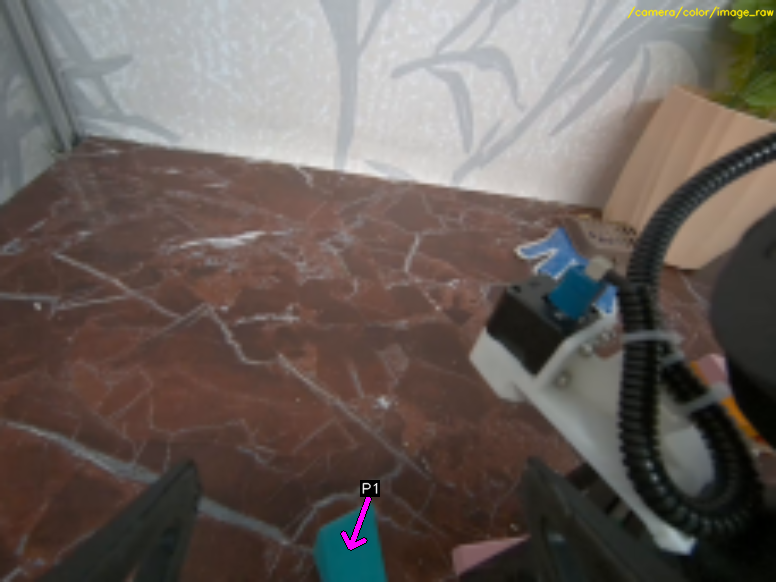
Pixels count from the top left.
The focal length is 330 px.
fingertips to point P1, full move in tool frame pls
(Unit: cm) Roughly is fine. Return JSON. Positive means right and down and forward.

{"right_cm": 0, "down_cm": 9, "forward_cm": 3}

